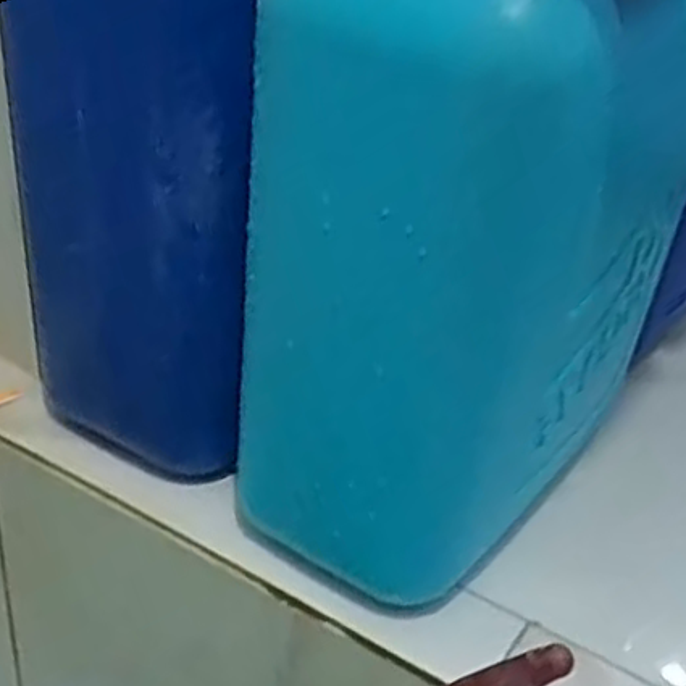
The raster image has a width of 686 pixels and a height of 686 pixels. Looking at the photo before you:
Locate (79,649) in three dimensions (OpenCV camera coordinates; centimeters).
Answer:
(-23.7, 27.5, 88.2)

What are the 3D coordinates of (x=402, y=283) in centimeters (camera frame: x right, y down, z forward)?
(2.8, -2.7, 48.8)

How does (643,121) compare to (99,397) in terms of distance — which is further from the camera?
(99,397)

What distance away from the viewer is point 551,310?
0.527m

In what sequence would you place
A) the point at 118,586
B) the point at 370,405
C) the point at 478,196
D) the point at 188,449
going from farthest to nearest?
1. the point at 118,586
2. the point at 188,449
3. the point at 370,405
4. the point at 478,196

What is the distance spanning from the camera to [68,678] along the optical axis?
2.885 feet

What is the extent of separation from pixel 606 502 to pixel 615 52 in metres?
0.775

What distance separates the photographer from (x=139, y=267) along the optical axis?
0.606m

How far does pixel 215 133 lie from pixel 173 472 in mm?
237

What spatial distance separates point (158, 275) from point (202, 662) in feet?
1.357

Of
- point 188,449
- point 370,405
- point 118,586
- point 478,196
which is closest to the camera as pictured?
point 478,196

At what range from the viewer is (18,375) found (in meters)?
0.763

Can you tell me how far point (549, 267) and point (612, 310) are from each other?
108 mm

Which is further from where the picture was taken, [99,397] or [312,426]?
[99,397]

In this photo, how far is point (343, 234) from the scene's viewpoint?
0.490 metres

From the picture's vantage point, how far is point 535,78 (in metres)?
0.445

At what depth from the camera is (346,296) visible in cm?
50.5

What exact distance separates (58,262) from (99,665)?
0.415m

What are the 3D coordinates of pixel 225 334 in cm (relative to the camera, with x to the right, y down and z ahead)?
(-7.0, -0.4, 60.7)

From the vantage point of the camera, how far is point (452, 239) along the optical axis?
47.6 centimetres

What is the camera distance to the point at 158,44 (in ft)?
1.789

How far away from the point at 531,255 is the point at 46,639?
612 millimetres

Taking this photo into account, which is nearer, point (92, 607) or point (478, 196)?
point (478, 196)
